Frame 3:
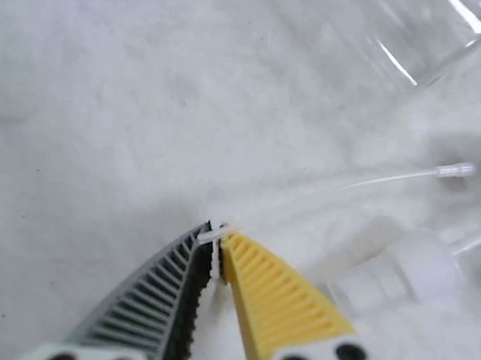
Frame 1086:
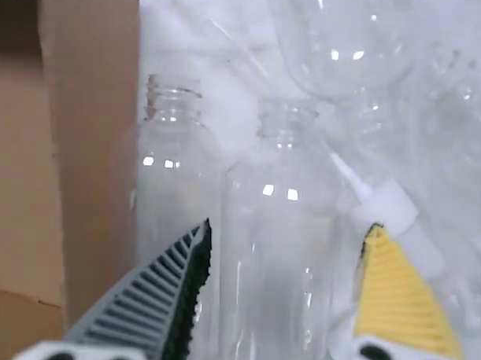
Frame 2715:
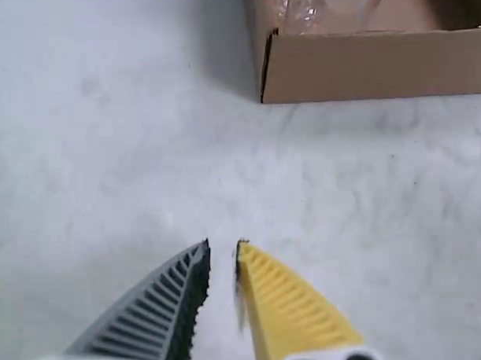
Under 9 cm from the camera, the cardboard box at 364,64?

No.

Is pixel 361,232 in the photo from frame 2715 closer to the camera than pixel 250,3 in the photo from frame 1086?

No.

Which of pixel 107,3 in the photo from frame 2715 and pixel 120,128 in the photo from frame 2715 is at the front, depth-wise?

Pixel 120,128 in the photo from frame 2715.

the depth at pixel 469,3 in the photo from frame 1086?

~11.4 cm.

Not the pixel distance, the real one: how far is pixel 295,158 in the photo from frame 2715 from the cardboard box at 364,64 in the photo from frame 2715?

~6.7 cm.

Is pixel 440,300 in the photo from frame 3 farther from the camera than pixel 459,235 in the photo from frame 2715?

No.

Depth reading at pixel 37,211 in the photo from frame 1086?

~15.8 cm.

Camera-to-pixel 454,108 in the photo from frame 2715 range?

~23.6 cm.

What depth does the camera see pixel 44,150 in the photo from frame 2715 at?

~21.9 cm.

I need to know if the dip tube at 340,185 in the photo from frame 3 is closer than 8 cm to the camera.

No.

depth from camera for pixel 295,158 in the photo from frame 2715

~22.2 cm.

